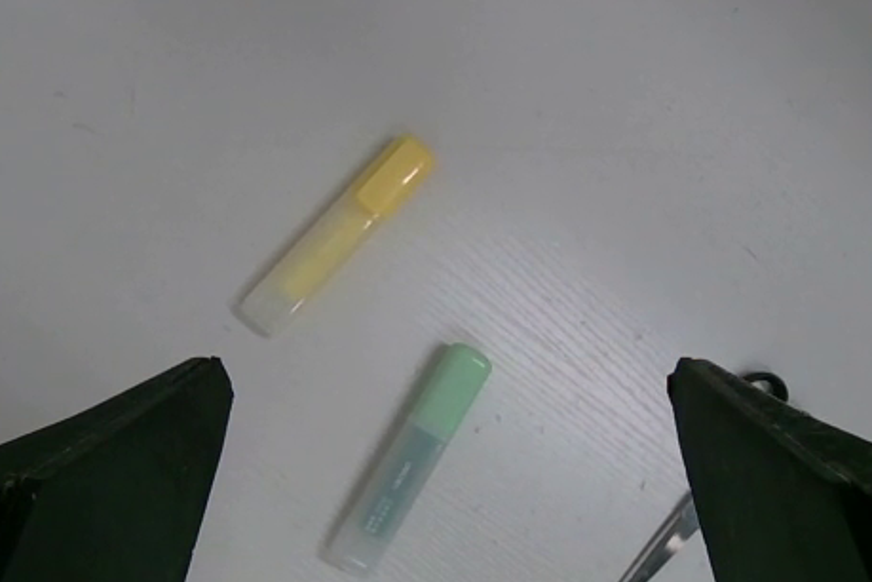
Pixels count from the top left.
Prompt: Robot, how far forward along the gripper's axis is the green highlighter at 458,377 from your fingertips, in inches? Use a full sentence.
Response: To be level with the green highlighter at 458,377, the gripper must still advance 4.4 in.

Prompt: Robot, how far forward along the gripper's axis is the yellow highlighter at 399,168 from your fingertips, in inches? Use a full sentence.
Response: To be level with the yellow highlighter at 399,168, the gripper must still advance 7.6 in.

Prompt: The yellow highlighter at 399,168 is on the left or the right of the end effector? Use a full sentence.
Response: To line up with the yellow highlighter at 399,168, the gripper must shift left.

